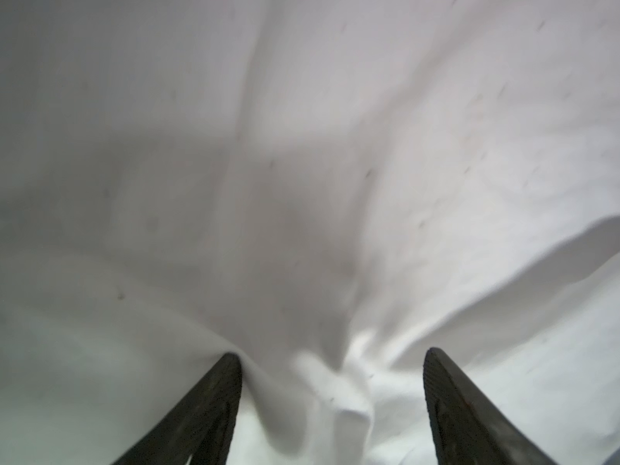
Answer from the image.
The nearer to the camera, of pixel (517,338) and pixel (419,41), is pixel (419,41).
The real-world distance between pixel (398,371) and pixel (483,132) is approximately 5 inches.
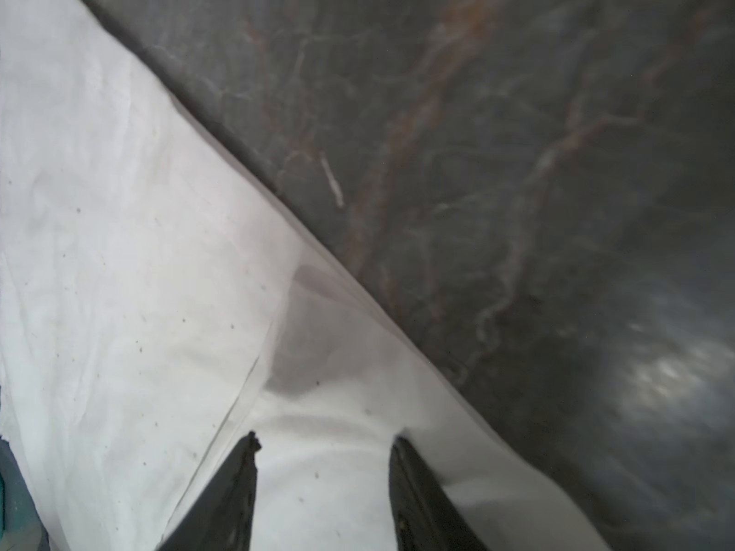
The nearer to the camera, of pixel (134,382) and pixel (376,390), is pixel (376,390).
The real-world distance between pixel (376,390) and pixel (134,382) is approximately 5 inches.
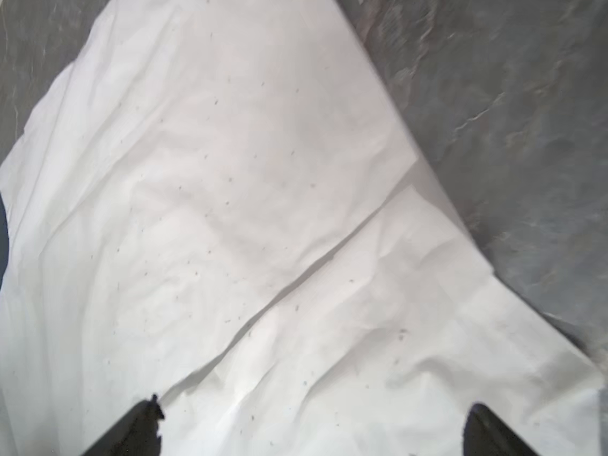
The nearer to the camera, of pixel (55,96) and pixel (319,74), is pixel (319,74).
The real-world distance between pixel (389,171) and pixel (231,300) is approximately 6 inches.
